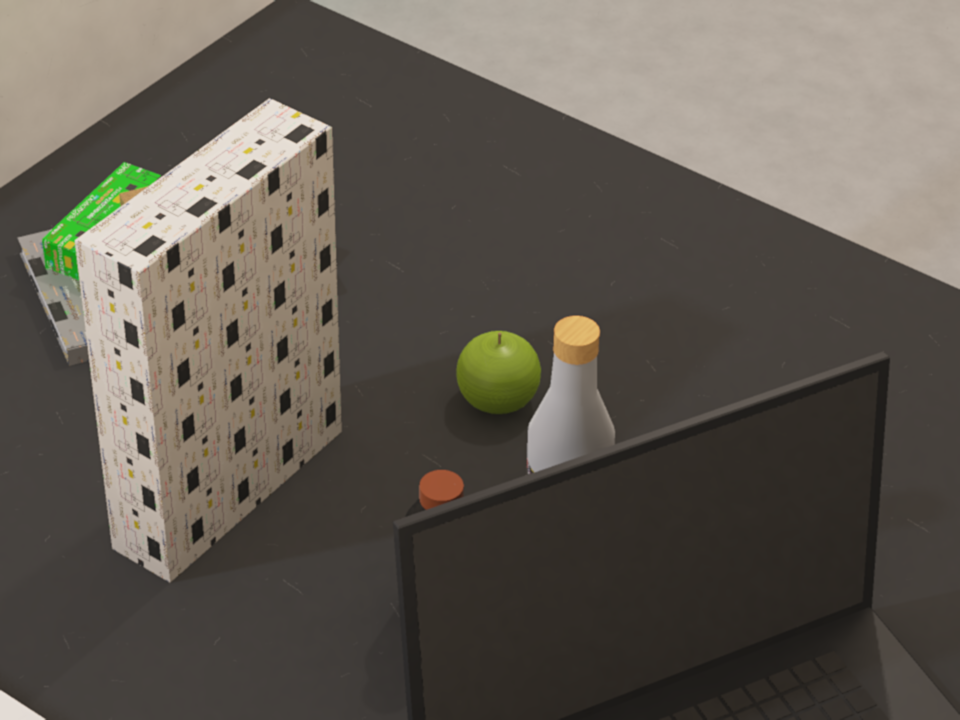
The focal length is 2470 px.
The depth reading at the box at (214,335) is 1.70 meters.
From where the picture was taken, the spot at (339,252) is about 2.07 meters away.
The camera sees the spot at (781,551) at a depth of 1.68 meters.
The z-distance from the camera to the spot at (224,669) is 1.72 meters.
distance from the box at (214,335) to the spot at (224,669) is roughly 0.23 meters
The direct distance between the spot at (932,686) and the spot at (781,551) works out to 0.14 meters.
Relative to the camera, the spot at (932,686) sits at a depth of 1.71 meters.
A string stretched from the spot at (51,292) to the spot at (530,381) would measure 0.40 meters.
